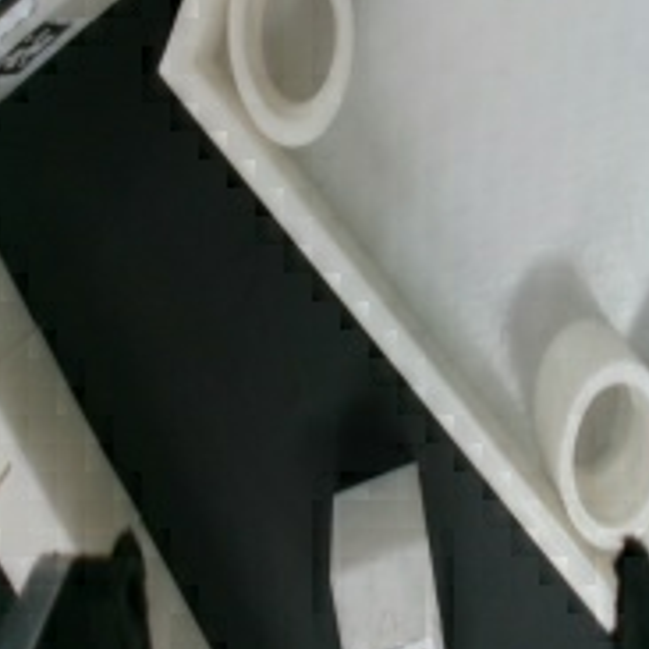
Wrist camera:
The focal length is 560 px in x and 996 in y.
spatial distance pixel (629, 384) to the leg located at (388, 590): 0.082 meters
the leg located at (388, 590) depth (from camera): 0.169 meters
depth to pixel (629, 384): 0.170 meters
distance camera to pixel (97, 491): 0.188 meters
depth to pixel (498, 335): 0.182 meters
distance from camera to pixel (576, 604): 0.199 meters
